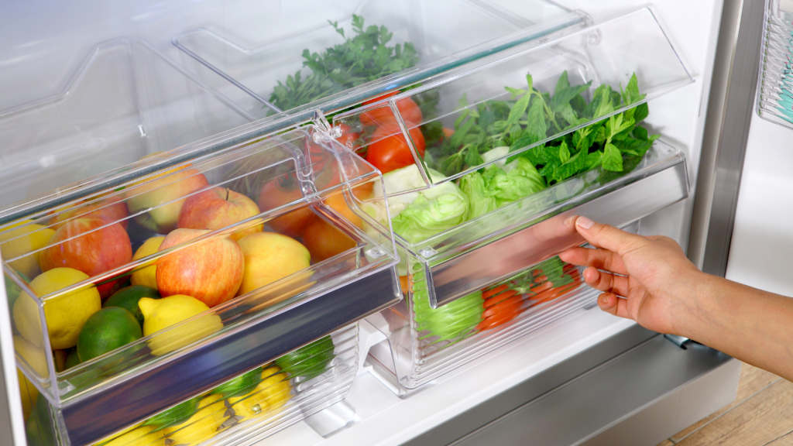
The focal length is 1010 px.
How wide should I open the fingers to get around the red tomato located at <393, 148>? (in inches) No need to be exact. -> About 3 in.
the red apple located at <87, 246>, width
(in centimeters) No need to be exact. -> About 8 cm.
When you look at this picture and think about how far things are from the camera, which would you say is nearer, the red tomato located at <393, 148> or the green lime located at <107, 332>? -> The green lime.
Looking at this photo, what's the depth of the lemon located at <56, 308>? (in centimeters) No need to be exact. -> About 86 cm.
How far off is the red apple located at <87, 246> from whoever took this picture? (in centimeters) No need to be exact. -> About 90 cm.
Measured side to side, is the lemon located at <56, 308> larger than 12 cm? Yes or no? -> No.
